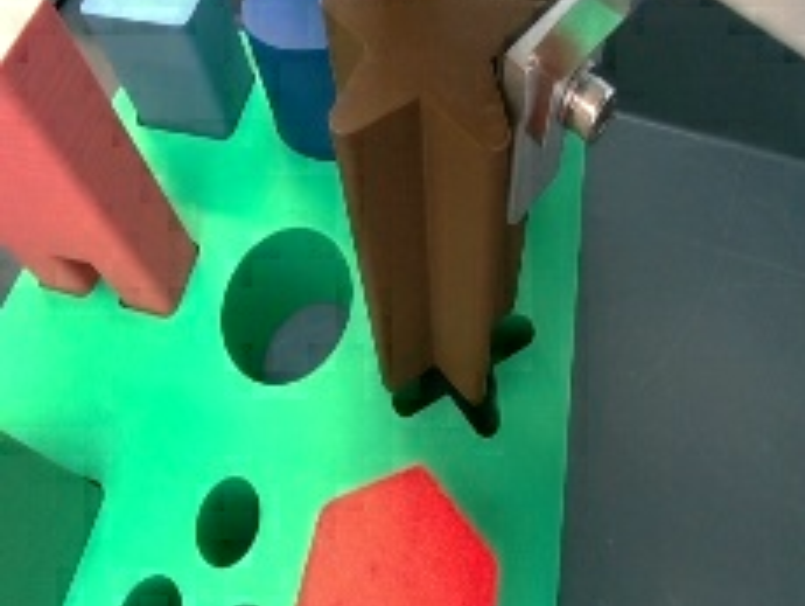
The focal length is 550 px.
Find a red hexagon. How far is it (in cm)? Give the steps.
Position in the image: (397, 583)
Edges: (306, 572), (495, 572)
Apparent size = 495 - 306 = 189 px
Actual size ~ 4.4 cm
Distance = focal length * actual size / apparent size = 550 * 4.4 / 189 = 12.8 cm
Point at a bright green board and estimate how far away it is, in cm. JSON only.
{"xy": [159, 415], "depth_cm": 19.9}
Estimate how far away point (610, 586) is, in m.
0.214
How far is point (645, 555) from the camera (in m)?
0.218
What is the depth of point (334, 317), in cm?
26.1
